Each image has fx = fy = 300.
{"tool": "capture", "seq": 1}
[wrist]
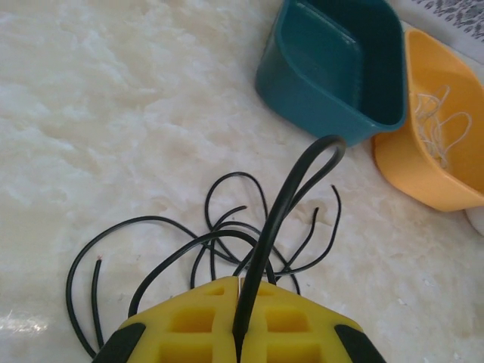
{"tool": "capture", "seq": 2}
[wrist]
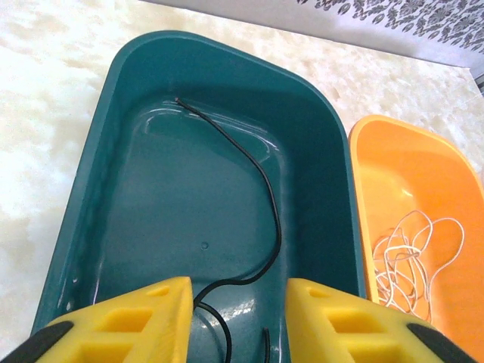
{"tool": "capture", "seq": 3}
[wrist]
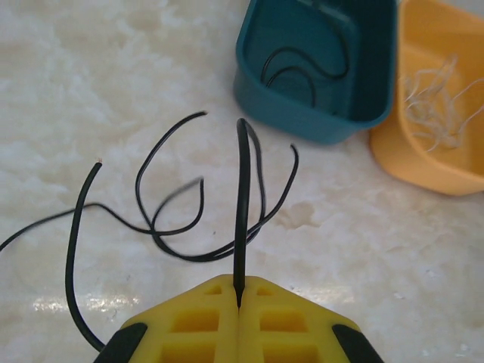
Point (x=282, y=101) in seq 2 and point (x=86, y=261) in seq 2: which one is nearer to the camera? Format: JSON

{"result": "point (x=86, y=261) in seq 2"}

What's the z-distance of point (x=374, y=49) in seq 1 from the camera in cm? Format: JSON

{"result_cm": 41.3}

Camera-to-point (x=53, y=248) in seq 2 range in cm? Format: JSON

{"result_cm": 17.4}

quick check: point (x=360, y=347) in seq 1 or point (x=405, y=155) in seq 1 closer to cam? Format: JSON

{"result": "point (x=360, y=347) in seq 1"}

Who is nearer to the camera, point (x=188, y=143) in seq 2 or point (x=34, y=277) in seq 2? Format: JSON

{"result": "point (x=34, y=277) in seq 2"}

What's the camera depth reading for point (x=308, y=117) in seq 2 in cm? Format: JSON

{"result_cm": 23.5}

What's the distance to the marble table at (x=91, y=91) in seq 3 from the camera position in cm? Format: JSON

{"result_cm": 29.3}

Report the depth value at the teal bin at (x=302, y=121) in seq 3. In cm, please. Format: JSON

{"result_cm": 28.5}

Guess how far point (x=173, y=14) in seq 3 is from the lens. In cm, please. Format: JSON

{"result_cm": 34.9}

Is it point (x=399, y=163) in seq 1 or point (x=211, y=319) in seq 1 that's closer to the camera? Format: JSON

{"result": "point (x=211, y=319) in seq 1"}

